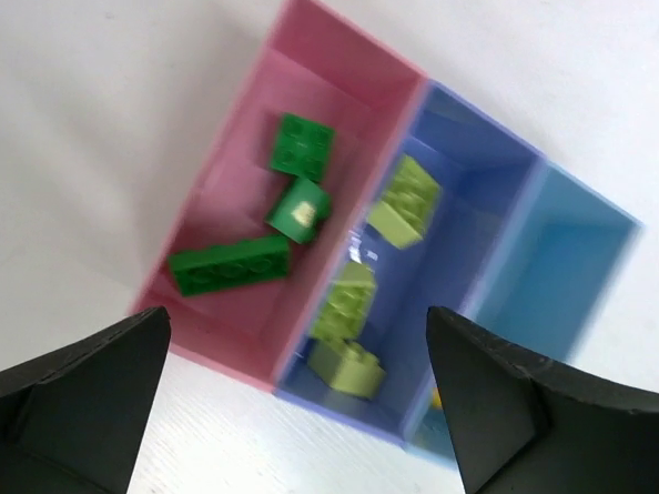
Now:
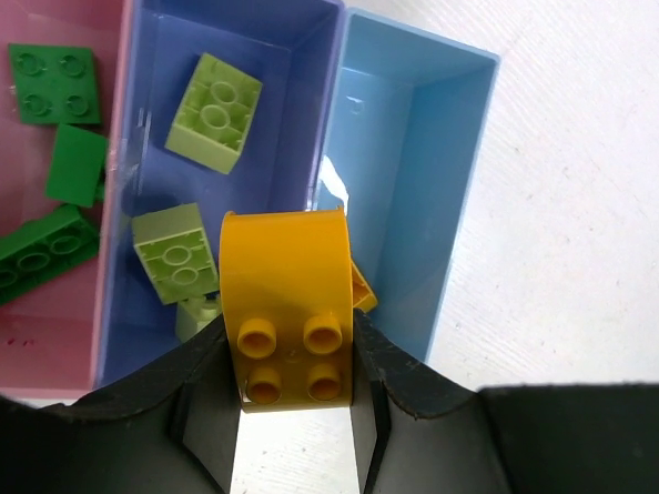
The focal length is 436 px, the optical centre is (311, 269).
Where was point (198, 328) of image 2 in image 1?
[342, 363]
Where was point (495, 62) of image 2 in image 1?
[640, 230]
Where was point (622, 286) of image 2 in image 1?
out of view
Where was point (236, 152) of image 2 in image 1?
[419, 235]
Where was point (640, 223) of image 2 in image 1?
out of view
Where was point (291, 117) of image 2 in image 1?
[458, 220]
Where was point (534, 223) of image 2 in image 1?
[615, 365]
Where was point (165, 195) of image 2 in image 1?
hidden
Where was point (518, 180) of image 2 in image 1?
[610, 323]
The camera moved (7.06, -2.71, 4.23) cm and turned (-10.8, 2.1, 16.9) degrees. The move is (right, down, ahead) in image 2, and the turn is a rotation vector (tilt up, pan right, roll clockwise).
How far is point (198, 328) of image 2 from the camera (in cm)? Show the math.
Same point in image 1: (342, 363)
Lens distortion: small
Without the rotation = (342, 363) rotated by (10.8, -2.1, -16.9) degrees = (339, 270)
Parallax in x = 339 - 198 = 141 px
Pixels from centre = 339 - 311 = 28 px
Depth = (focal length · move right - pixels from centre · move ahead) / parallax = (436 · 7.06 - 28 · 4.23) / 141 = (3078.16 - 118.44) / 141 = 2959.72 / 141 = 21.0 cm
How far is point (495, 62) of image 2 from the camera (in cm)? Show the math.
Same point in image 1: (640, 230)
Lens distortion: small
Without the rotation = (640, 230) rotated by (10.8, -2.1, -16.9) degrees = (595, 52)
Parallax in x = 595 - 495 = 100 px
Pixels from centre = 595 - 311 = 284 px
Depth = (focal length · move right - pixels from centre · move ahead) / parallax = (436 · 7.06 - 284 · 4.23) / 100 = (3078.16 - 1201.32) / 100 = 1876.84 / 100 = 18.8 cm
